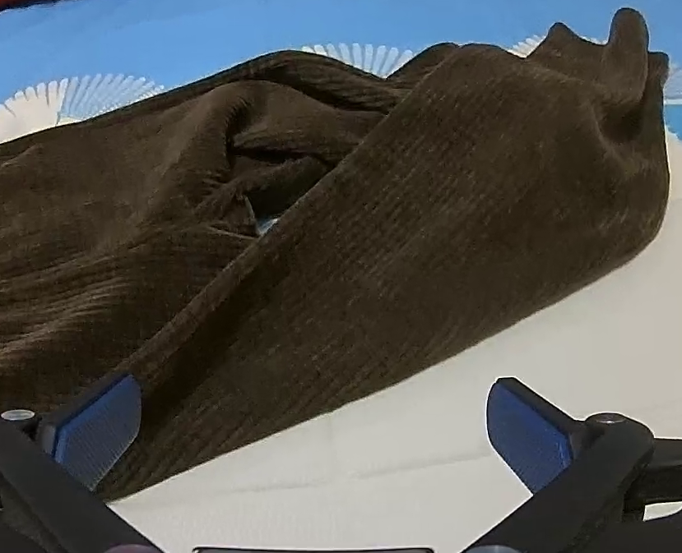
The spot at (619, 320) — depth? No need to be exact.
approximately 41 centimetres
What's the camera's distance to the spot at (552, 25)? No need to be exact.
approximately 73 centimetres
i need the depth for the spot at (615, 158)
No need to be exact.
approximately 45 centimetres
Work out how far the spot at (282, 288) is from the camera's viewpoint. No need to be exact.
approximately 38 centimetres
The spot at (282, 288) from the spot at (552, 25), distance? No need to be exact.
approximately 58 centimetres
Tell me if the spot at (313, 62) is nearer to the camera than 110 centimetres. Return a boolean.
true
